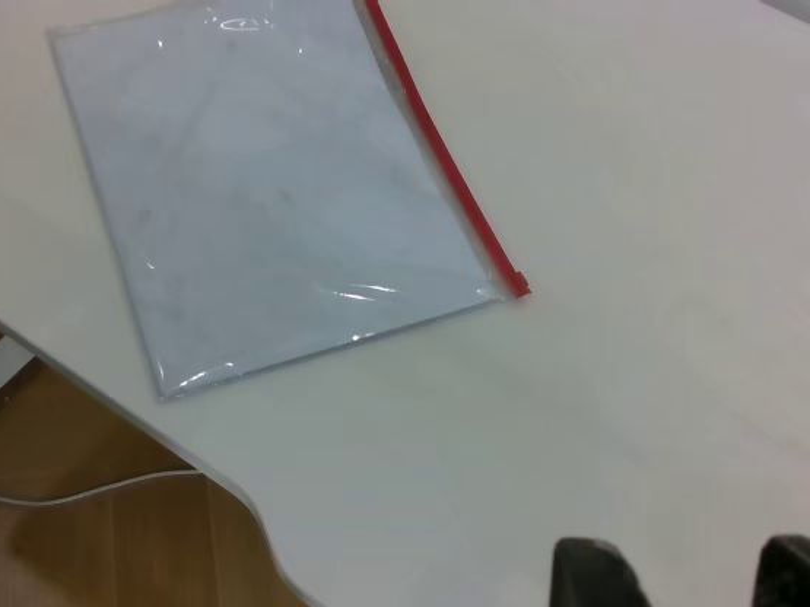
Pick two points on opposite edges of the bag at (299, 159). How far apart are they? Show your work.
Physical size ≈ 23.6 cm
Opposite edges: (103, 217), (432, 121)
Apparent size = √((432 − 103)² + (217 − 121)²) = 343 px
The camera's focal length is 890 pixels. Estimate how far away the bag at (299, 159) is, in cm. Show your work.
Distance = focal length × physical size / apparent size = 890 × 23.6 / 343 = 61.2 cm
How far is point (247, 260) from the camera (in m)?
0.566
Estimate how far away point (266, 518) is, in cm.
48.4
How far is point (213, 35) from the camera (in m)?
0.661
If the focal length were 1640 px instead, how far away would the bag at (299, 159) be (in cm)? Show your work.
Distance = focal length × physical size / apparent size = 1640 × 23.6 / 343 = 112.8 cm
